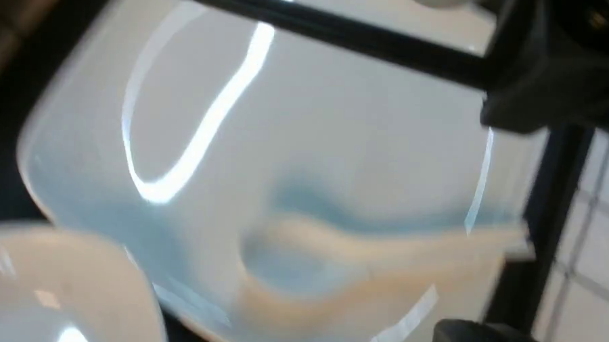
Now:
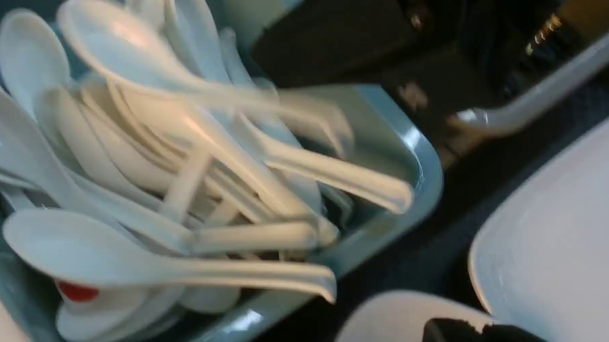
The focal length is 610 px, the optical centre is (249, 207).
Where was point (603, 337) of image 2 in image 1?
[214, 177]
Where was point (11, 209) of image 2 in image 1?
out of view
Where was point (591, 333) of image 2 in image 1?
[200, 177]
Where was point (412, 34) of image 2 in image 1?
moved
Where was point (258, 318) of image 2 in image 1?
out of view
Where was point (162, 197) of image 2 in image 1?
out of view
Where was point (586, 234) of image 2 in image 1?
[179, 68]
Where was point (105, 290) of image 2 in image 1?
out of view
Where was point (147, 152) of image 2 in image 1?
out of view
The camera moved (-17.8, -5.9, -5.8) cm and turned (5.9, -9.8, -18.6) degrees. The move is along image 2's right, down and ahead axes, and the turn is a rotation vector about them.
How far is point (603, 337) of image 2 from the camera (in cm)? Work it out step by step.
Same point in image 1: (214, 177)
Lens distortion: small
With the camera's turn undone = (214, 177) rotated by (-5.9, 9.8, 18.6) degrees = (318, 246)
Disparity in x = 318 - 603 = -285 px
Pixels from centre = 318 - 249 = 69 px
Depth = (focal length * move right - pixels from centre * move ahead) / disparity = (610 * (-17.8) - 69 * (-5.8)) / (-285) = (-10858 - (-400.2)) / (-285) = -10457.8 / (-285) = 36.7 cm
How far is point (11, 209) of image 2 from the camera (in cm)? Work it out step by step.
Same point in image 1: out of view, so can't triangulate
Depth by eye ≈ 32.7 cm
